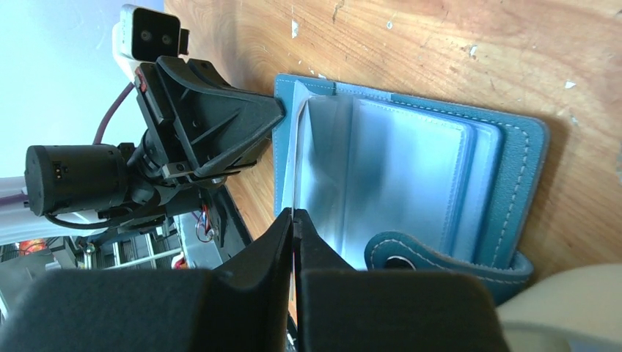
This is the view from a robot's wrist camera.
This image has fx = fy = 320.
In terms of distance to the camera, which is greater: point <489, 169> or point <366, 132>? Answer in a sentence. The farther one is point <366, 132>.
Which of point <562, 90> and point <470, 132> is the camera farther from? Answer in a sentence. Point <470, 132> is further away.
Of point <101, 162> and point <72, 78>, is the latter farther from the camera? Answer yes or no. Yes
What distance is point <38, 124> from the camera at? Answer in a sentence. It's 60.0 cm away.
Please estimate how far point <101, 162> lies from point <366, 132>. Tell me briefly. Somewhere around 23.3 cm.
